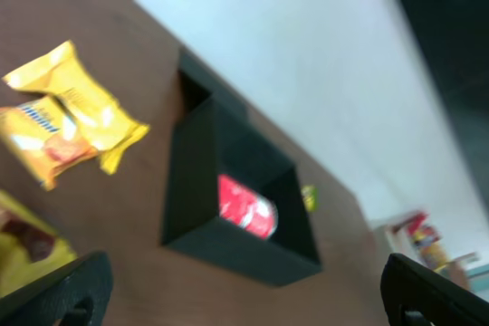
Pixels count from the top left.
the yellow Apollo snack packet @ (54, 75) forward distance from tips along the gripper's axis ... 20 cm
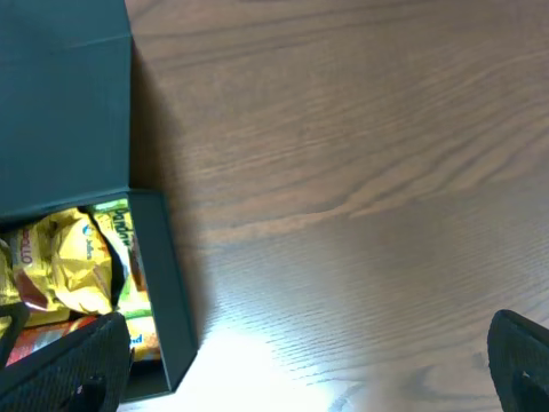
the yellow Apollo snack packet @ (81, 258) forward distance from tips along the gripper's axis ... 23 cm
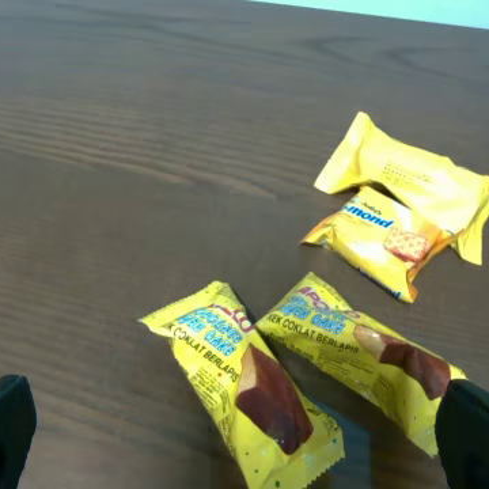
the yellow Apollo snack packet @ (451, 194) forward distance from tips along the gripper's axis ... 19 cm
